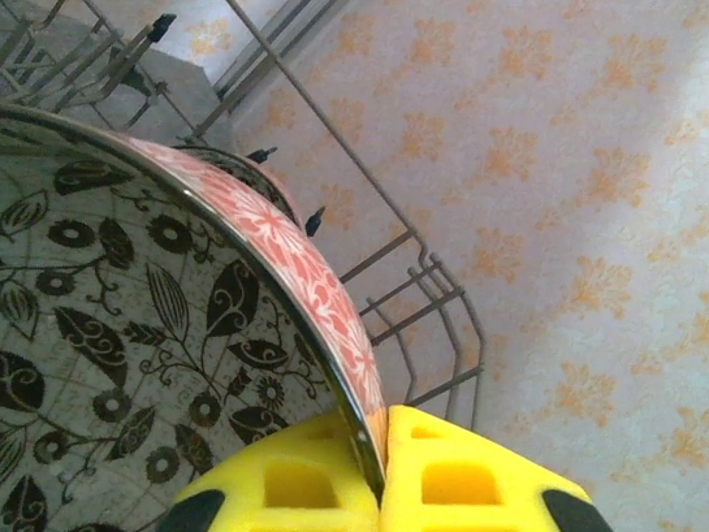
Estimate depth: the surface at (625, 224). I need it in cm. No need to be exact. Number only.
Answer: 41
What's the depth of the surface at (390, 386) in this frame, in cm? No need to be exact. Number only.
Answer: 53
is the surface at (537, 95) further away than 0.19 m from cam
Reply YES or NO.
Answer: YES.
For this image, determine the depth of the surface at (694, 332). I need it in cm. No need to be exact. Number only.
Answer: 39
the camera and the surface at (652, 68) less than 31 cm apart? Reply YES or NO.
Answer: NO.
